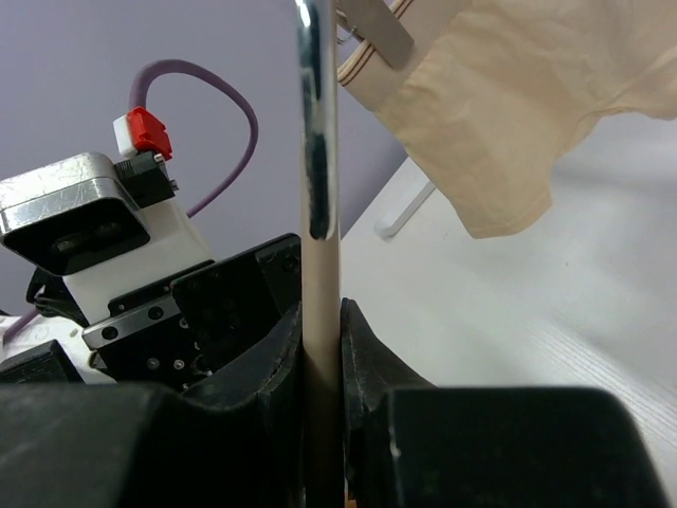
Operator: Please compute the straight-line distance between the surface at (378, 203) and the surface at (401, 56). Roughly is fine.
Robot: 0.52 m
Operator: The surface at (401, 56) or the surface at (103, 234): which one is nearer the camera?
Robot: the surface at (103, 234)
Operator: Which of the two, the surface at (660, 308) or the surface at (378, 203), is further from the camera?
Robot: the surface at (378, 203)
Operator: Give the depth of the surface at (606, 258) relative to the camera. Roughly is fine.
Robot: 0.43 m
Operator: Distance, the surface at (211, 321) to the surface at (606, 258)? Roughly is fine.
Robot: 0.41 m
Operator: Compute the depth of the surface at (211, 321) in camera coordinates. Roughly is fine.
Robot: 0.18 m
Operator: Tell me the distance between the surface at (660, 308) and the surface at (628, 359). Roughly is fine.
Robot: 0.05 m
Operator: What's the depth to the surface at (628, 359)? Roughly is fine.
Robot: 0.37 m
